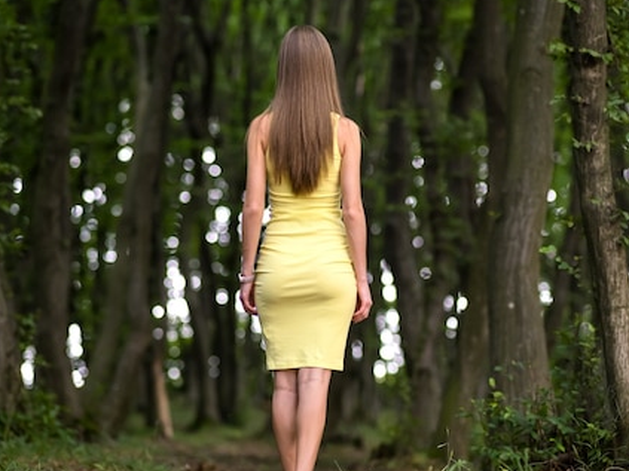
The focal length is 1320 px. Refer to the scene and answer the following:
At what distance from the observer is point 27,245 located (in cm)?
1407

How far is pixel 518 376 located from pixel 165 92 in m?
7.25

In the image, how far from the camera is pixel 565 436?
7949 mm

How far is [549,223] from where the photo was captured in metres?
24.1

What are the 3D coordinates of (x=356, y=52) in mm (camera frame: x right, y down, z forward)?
(599, -2628, 19004)

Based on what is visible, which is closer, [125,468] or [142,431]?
[125,468]

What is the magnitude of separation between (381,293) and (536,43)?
1140 cm

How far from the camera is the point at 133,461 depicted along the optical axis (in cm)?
1101

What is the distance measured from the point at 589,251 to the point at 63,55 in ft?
26.5

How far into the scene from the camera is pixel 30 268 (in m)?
19.6

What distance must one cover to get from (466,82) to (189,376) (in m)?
18.5

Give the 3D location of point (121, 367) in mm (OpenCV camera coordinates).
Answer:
(-2349, 1609, 16078)

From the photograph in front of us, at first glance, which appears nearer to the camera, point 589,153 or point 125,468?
point 589,153

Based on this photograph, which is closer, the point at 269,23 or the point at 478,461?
the point at 478,461

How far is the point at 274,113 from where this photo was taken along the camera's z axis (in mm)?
7491

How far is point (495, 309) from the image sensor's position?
1080cm

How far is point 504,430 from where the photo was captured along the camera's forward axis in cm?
850

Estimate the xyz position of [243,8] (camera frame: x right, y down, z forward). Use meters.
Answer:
(-1.23, -3.93, 22.90)

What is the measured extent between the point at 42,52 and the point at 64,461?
38.3 feet

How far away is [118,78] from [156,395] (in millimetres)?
7723

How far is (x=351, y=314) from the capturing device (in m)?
7.47

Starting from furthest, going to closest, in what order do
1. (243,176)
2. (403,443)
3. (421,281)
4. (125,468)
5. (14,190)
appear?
(243,176) → (421,281) → (403,443) → (14,190) → (125,468)

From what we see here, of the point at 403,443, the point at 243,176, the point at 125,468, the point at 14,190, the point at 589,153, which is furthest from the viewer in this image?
the point at 243,176
